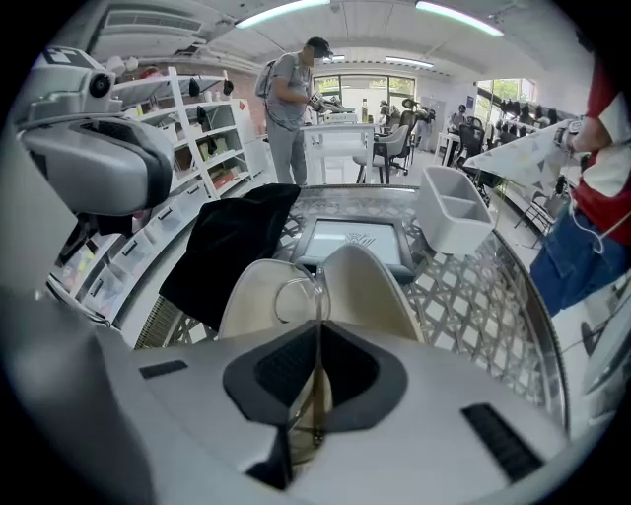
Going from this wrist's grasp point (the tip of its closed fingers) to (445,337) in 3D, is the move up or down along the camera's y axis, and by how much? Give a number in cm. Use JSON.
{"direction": "down", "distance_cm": 4.7}

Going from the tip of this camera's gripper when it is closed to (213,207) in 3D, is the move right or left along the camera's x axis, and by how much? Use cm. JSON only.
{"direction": "left", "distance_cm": 21.9}

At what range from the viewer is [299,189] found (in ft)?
0.918

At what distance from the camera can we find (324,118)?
1.045 meters

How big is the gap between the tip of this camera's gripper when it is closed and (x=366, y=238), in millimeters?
142

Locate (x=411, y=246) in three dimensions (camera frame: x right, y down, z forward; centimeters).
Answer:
(14.6, -0.4, 21.8)

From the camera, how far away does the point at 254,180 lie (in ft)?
8.109

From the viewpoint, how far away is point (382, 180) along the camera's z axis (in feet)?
5.845

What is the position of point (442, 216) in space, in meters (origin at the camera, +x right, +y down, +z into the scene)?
(0.155, -0.042, 0.157)

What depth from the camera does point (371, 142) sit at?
3.255ft

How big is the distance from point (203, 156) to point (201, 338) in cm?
258.5

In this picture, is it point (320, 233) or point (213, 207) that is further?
point (213, 207)

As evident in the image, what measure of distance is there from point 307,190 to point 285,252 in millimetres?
203

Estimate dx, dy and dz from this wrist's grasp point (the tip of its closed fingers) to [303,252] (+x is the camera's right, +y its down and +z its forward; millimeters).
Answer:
(-18, -47, 95)

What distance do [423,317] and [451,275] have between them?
3.34 inches

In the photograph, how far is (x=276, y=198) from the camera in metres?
0.265

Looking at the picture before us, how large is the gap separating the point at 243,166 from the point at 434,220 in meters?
3.053

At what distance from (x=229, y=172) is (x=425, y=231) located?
2.875 metres

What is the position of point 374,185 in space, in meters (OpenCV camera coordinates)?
(0.135, -0.160, 0.348)

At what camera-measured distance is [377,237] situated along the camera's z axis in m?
0.208

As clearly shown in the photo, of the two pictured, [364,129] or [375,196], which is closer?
[375,196]

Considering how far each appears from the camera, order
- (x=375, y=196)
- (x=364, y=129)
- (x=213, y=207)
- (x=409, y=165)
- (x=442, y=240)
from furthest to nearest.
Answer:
(x=409, y=165)
(x=364, y=129)
(x=375, y=196)
(x=213, y=207)
(x=442, y=240)

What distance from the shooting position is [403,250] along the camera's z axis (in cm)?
18.3

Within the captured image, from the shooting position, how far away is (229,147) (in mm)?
2080

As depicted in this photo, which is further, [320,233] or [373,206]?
[373,206]

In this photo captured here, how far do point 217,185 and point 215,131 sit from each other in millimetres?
813

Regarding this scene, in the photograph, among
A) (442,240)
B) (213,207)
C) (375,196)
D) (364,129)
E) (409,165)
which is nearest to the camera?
(442,240)
